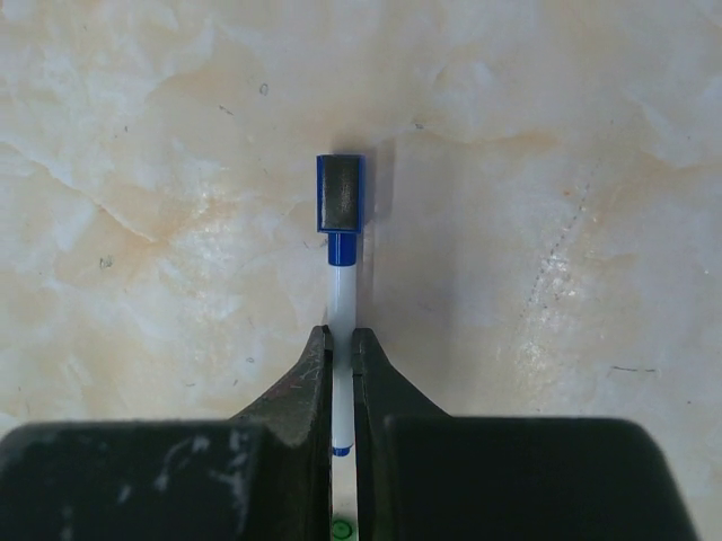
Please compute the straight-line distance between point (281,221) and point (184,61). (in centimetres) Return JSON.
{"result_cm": 6}

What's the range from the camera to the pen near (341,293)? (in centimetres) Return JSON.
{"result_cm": 14}

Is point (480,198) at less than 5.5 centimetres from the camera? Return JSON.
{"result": false}

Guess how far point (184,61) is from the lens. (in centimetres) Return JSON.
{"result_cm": 14}

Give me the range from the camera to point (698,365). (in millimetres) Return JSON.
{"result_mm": 133}

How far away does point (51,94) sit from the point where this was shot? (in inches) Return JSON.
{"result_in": 6}

